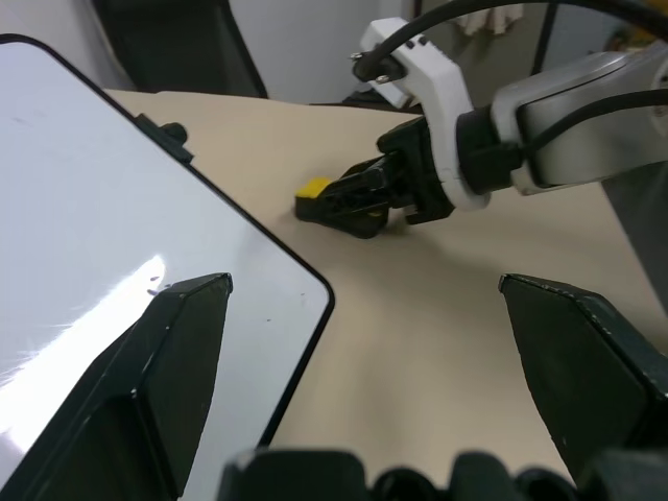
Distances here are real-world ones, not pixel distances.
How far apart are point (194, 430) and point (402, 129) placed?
22.0 centimetres

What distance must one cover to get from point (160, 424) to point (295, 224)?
0.27 meters

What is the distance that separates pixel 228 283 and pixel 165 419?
0.150ft

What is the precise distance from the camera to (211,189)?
20.4 centimetres

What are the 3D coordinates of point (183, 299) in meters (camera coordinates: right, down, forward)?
(-0.027, 0.008, 0.074)

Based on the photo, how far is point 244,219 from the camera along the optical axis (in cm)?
20.6

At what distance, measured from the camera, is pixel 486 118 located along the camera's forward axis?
221 millimetres

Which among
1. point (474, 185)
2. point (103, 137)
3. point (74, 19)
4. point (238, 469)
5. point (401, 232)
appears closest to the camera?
point (238, 469)

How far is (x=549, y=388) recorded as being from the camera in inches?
3.22

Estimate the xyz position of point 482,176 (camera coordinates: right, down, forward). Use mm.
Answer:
(84, -44, 231)

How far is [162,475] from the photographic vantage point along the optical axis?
0.07 metres

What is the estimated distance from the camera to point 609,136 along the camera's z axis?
0.20m

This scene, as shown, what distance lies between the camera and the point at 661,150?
19.1 centimetres

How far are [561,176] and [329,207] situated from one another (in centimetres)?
15.0

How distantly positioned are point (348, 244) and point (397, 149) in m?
0.08

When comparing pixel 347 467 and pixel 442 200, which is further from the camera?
pixel 442 200

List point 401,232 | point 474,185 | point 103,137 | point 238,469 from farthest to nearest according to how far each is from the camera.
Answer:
1. point 401,232
2. point 474,185
3. point 103,137
4. point 238,469

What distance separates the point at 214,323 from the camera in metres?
0.09

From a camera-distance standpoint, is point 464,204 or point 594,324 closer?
point 594,324

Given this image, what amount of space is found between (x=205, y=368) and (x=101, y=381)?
25 millimetres

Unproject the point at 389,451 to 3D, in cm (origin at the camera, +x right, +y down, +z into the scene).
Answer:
(2.5, 8.8, 18.2)

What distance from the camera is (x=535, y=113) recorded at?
0.21 metres

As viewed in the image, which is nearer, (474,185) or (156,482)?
(156,482)
